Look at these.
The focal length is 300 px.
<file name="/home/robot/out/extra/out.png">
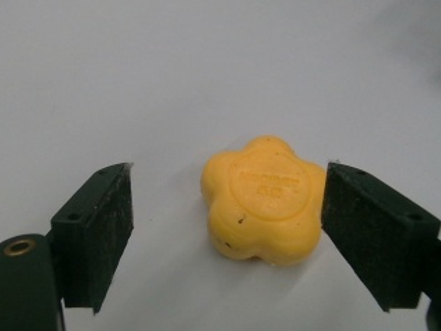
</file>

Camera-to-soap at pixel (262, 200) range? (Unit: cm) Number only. 13.6
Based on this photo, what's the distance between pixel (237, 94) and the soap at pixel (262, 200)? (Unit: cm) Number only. 10.9
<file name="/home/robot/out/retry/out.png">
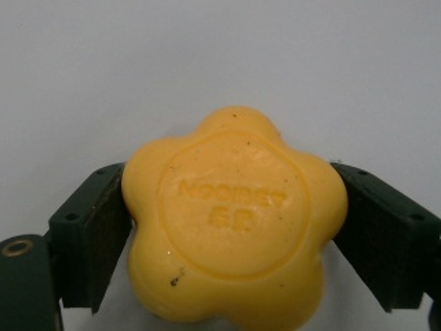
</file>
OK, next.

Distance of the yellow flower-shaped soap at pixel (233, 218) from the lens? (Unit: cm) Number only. 6.4
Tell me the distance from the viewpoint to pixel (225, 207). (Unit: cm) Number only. 6.5
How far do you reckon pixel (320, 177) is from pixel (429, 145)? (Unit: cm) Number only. 8.4
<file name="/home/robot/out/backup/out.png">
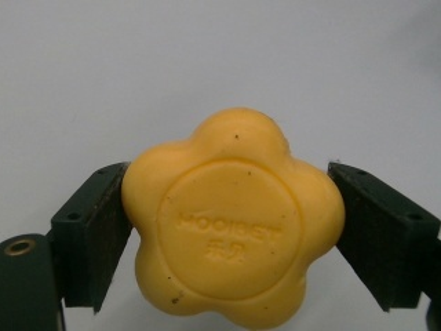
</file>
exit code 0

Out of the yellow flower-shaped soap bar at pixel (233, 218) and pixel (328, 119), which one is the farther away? pixel (328, 119)
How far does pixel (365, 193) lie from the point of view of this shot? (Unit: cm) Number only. 8.1
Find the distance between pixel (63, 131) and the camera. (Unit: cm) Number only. 20.2
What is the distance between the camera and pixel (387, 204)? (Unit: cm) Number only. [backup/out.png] 7.6
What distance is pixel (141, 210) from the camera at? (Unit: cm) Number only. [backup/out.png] 7.5
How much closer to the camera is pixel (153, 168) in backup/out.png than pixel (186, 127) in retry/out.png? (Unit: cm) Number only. 5.1
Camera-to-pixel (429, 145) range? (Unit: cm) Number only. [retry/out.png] 12.8
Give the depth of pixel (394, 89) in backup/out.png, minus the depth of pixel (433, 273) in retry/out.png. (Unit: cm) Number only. 16.8
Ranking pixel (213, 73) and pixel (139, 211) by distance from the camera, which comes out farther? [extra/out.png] pixel (213, 73)
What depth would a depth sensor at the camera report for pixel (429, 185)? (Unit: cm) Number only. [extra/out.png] 18.9
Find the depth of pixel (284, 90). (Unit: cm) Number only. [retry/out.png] 13.5
